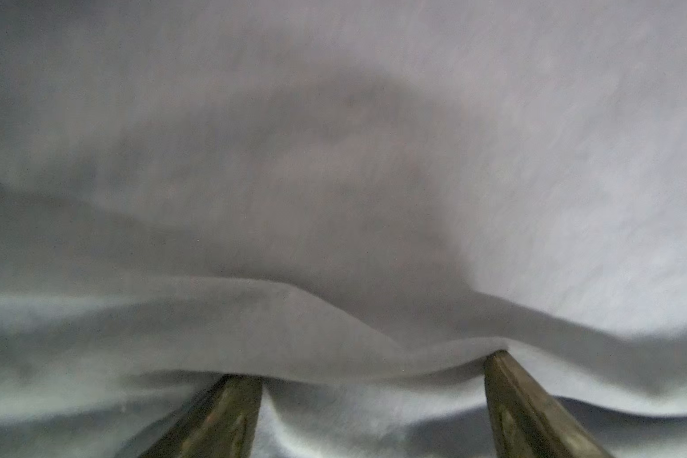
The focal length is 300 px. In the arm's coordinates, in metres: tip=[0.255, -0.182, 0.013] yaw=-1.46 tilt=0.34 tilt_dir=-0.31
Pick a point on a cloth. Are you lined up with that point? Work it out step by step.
Cloth: pixel (326, 171)
Where the gripper would land: (371, 378)
Offset right in the image ≈ -0.012 m
Offset up in the image ≈ 0.061 m
Image right, in the arm's axes = (cos(yaw), sin(yaw)) = (cos(-1.46), sin(-1.46)) = (0.111, -0.994)
Image up, in the arm's axes = (-sin(yaw), cos(yaw)) = (0.994, 0.111)
Move = offset right · image right + offset up · image up = -0.012 · (0.111, -0.994) + 0.061 · (0.994, 0.111) = (0.059, 0.019) m
New position = tip + move = (0.255, -0.182) + (0.059, 0.019) = (0.314, -0.163) m
Distance to move = √(0.059² + 0.019²) = 0.062 m
Lined up (within 0.02 m)? 0.062 ≥ 0.02, so no
